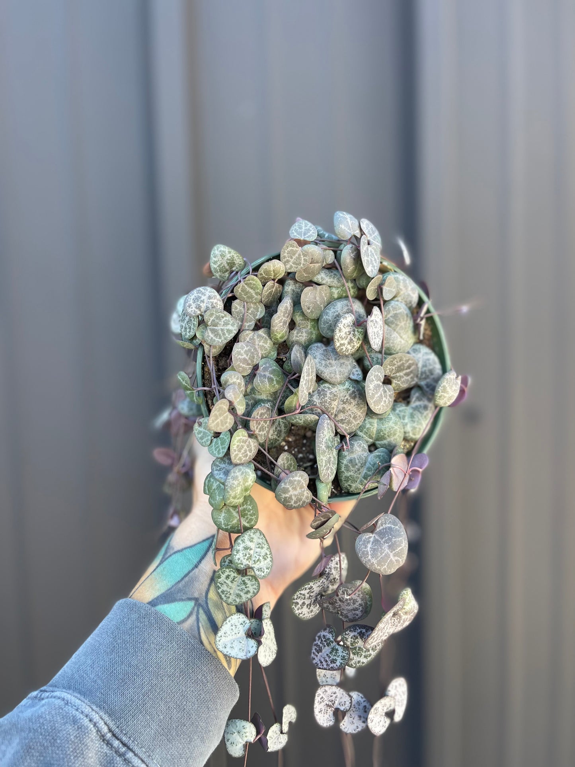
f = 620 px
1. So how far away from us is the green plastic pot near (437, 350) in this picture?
Roughly 29.0 centimetres.
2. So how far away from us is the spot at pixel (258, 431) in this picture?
Roughly 24.5 centimetres.
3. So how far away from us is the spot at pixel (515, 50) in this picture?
Roughly 42.1 centimetres.
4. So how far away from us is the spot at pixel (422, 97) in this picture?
Roughly 41.8 centimetres.
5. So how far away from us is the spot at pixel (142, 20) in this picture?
Roughly 42.5 centimetres.
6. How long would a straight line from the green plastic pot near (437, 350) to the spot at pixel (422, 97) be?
Roughly 22.0 centimetres.
